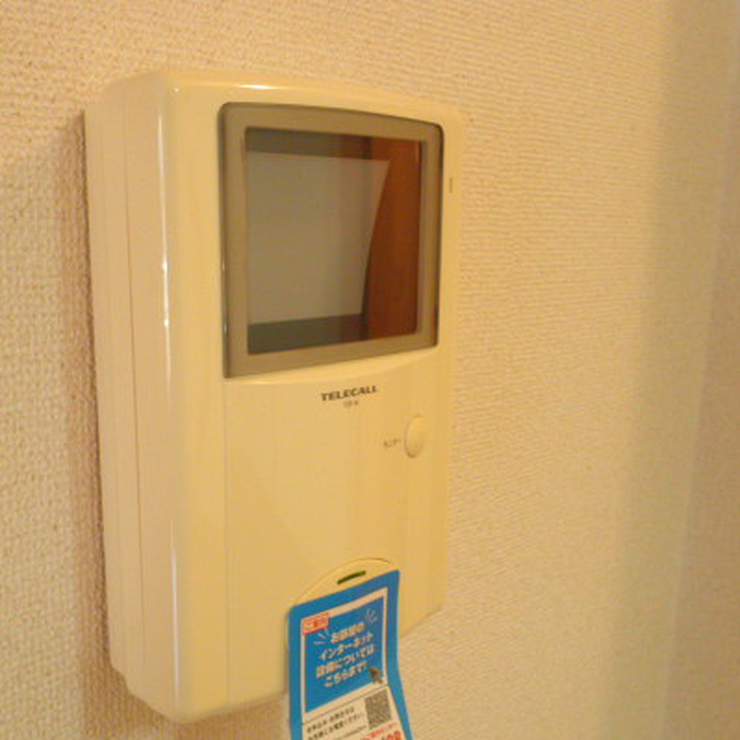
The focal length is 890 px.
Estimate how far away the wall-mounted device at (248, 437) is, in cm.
34.4
